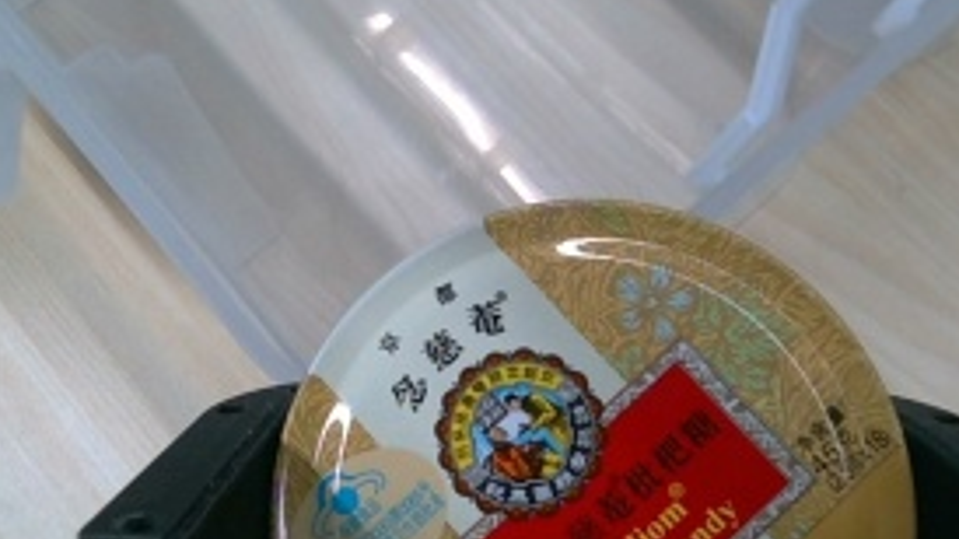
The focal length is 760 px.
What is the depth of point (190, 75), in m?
0.254
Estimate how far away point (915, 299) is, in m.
0.245
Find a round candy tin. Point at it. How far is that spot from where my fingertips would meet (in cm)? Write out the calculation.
Where the fingertips would meet: at (559, 418), depth ≈ 11.2 cm
Round candy tin: at (596, 523), depth ≈ 7.1 cm
Forward = object depth − fingertip depth = 7.1 − 11.2 = -4.1 cm
Right of the fingertips ≈ 0.0 cm
Down from the fingertips ≈ 0.7 cm
Total distance = √(forward² + right² + down²) = √((-4.1)² + 0.0² + 0.7²) = 4.2 cm
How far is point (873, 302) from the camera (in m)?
0.245
